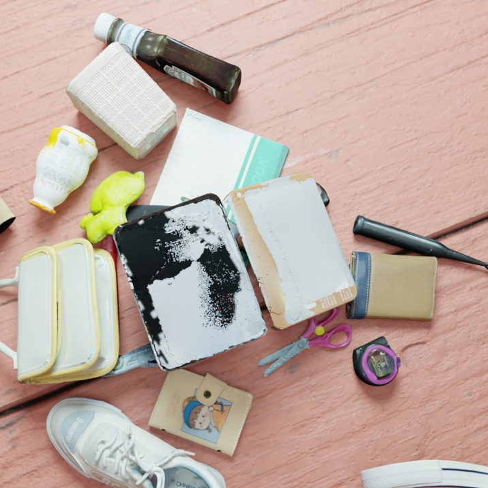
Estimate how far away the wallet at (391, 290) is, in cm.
81.7
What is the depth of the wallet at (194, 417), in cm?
78.9
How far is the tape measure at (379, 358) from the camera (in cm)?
80.3
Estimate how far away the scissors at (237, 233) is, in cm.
81.0
